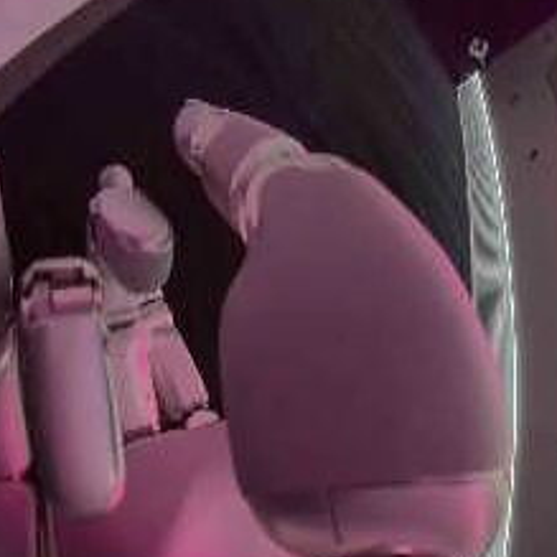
Tell me by how much the surface at x=21, y=158 is farther from the camera than the surface at x=11, y=39. In cm, please. Roughly is fine. -> Around 8 cm deeper.
Could you estimate how far the surface at x=8, y=113 is from the camera? In cm, please. Roughly is fine. -> About 22 cm.
Camera distance of the surface at x=21, y=24? In cm, please. Roughly is fine. -> Depth: 16 cm.
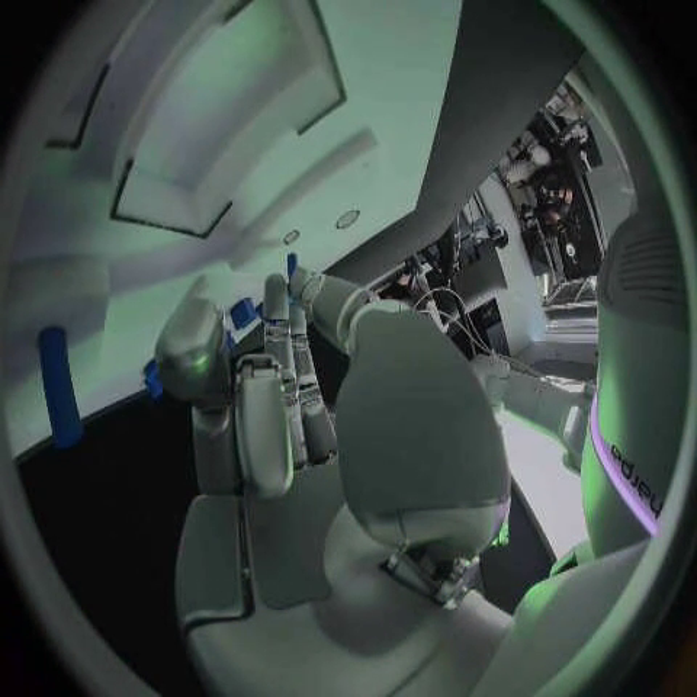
Tell me by how much the surface at x=459, y=186 is farther from the camera than the surface at x=234, y=214. In cm, please. Roughly is fine. -> Around 14 cm deeper.
Could you estimate how far the surface at x=497, y=238 is from the camera? In cm, please. Roughly is fine. -> About 109 cm.
Camera distance of the surface at x=474, y=279? In cm, please. Roughly is fine. -> Depth: 124 cm.
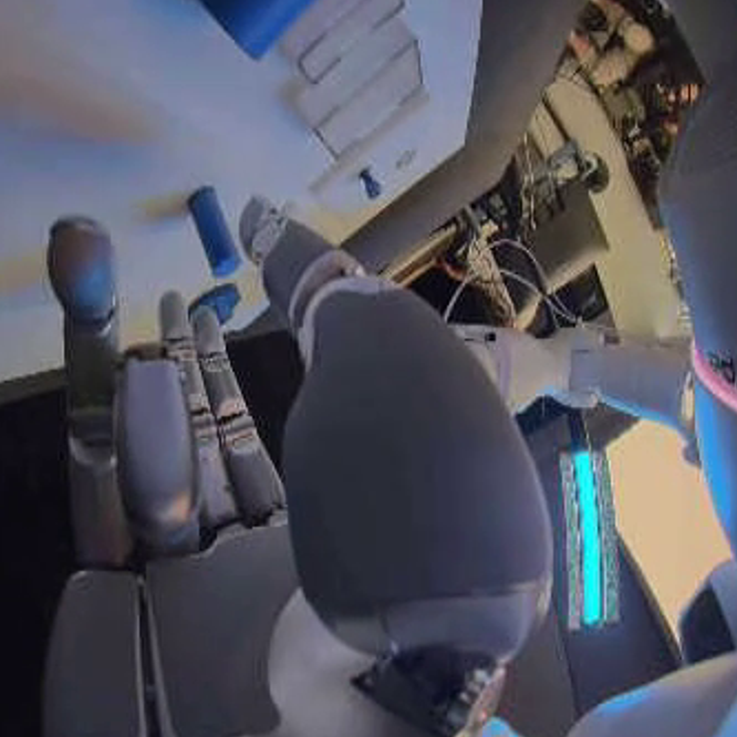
Tell me by how much the surface at x=488, y=182 is farther from the camera than the surface at x=445, y=58. In cm, please. Roughly is fine. -> Around 44 cm deeper.
Could you estimate how far the surface at x=401, y=175 is from the camera? In cm, please. Roughly is fine. -> About 30 cm.
Camera distance of the surface at x=448, y=136? In cm, please. Roughly is fine. -> Depth: 28 cm.
